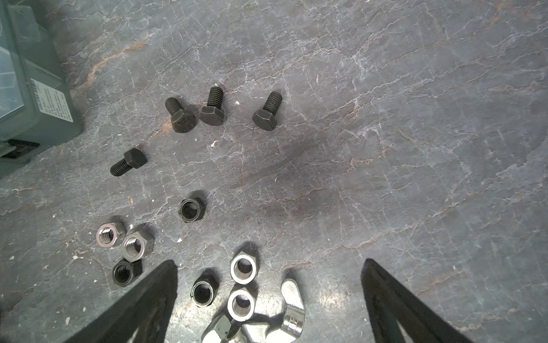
- With x increasing rightward, is the step dx from the image centre to the nuts near (133, 245) positive?
= no
- If the nuts near (133, 245) were nudged toward the picture's centre line, which way would it travel, left or right?
= right
